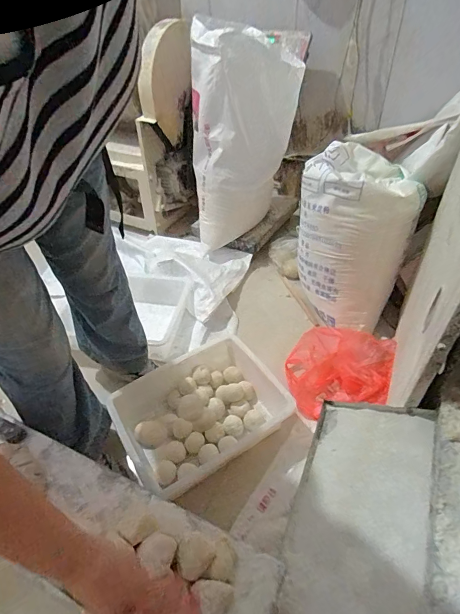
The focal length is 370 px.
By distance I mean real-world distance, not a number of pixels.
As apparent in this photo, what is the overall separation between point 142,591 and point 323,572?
0.280m

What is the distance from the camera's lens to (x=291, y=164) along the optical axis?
176.0 centimetres

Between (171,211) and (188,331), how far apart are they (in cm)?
62.7

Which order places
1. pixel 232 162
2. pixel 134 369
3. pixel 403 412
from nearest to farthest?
1. pixel 403 412
2. pixel 134 369
3. pixel 232 162

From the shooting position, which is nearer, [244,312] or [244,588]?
[244,588]

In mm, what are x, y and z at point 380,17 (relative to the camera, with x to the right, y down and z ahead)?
(516, -990, 1260)

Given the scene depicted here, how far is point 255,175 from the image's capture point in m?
1.337

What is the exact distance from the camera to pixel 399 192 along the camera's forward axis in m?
0.941

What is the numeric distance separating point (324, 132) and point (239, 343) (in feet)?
3.447

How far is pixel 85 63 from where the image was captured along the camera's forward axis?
0.233m

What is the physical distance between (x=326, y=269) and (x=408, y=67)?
2.828 ft

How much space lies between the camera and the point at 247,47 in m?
1.094

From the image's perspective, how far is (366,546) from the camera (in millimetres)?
563

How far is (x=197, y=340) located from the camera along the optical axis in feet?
4.054

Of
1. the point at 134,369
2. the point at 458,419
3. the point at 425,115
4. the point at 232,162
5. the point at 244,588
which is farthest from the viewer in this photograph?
the point at 425,115

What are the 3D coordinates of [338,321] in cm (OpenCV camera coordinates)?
(36.0, 4.9, 122.7)

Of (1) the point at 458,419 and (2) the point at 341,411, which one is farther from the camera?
(2) the point at 341,411

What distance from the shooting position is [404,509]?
1.889 ft

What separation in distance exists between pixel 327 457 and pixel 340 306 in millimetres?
593

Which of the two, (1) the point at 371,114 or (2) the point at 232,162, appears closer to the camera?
(2) the point at 232,162

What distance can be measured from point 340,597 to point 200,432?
0.531 m

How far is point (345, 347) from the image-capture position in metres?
1.092

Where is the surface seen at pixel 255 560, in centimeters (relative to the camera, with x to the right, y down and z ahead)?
(3.6, 35.5, 51.6)
